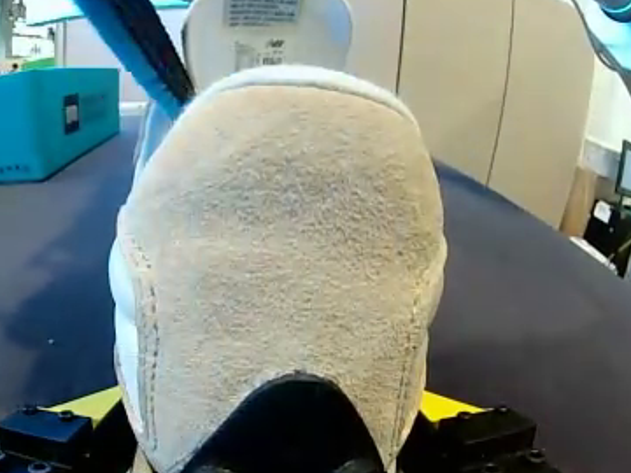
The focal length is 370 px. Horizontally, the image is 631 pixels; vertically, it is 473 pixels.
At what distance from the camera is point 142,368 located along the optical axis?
6.6 cm

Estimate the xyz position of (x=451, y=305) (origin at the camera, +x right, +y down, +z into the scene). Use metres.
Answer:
(0.089, 0.044, 0.226)

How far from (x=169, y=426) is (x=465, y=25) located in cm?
257.6

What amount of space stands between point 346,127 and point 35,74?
43.2 cm

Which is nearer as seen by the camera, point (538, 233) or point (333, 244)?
point (333, 244)

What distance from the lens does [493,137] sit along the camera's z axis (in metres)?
2.306

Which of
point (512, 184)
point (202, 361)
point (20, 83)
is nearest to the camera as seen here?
point (202, 361)

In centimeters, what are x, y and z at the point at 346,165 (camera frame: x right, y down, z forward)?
(0.6, -1.4, 7.0)

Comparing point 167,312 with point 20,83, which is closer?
point 167,312

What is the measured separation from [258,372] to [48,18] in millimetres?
1843

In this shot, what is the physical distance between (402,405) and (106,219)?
0.955 ft

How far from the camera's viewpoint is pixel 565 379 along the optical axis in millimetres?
166

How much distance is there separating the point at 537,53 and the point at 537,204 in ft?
3.743

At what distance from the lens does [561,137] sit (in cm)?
230.8

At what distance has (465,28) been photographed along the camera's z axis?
1.984m

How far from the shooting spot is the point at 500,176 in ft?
7.968

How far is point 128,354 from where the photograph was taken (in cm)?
6.9

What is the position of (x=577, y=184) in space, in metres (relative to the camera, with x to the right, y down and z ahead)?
(2.119, -0.423, 2.414)

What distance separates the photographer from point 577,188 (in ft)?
7.894

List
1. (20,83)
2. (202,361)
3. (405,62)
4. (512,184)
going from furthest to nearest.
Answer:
(512,184) > (405,62) > (20,83) > (202,361)

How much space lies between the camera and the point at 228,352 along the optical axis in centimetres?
6.6

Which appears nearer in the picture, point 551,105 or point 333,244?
point 333,244

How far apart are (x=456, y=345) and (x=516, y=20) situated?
2.701 meters
